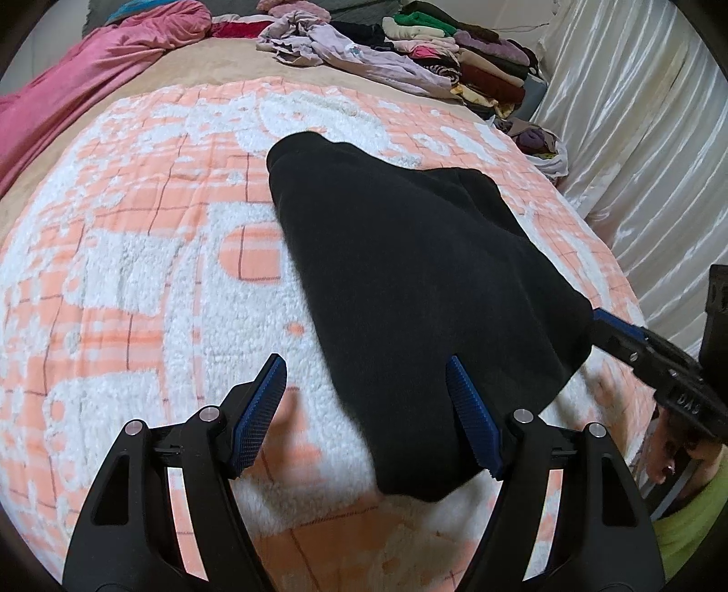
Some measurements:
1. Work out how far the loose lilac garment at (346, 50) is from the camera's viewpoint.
60.6 cm.
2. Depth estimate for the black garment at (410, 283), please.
14.3 cm.
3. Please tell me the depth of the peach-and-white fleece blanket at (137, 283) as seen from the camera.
14.3 cm.
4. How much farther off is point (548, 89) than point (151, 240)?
101.4 cm.
